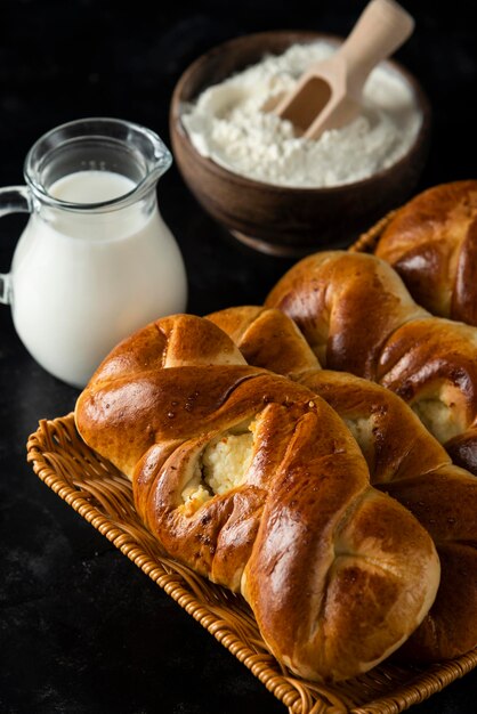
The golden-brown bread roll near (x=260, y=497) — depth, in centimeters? 72.8
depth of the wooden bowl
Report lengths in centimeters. 90.6
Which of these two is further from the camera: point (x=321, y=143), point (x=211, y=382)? point (x=321, y=143)
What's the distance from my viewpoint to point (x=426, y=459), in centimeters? 76.4
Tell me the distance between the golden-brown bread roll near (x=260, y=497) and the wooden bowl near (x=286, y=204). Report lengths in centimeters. 22.7
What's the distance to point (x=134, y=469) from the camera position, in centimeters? 77.3
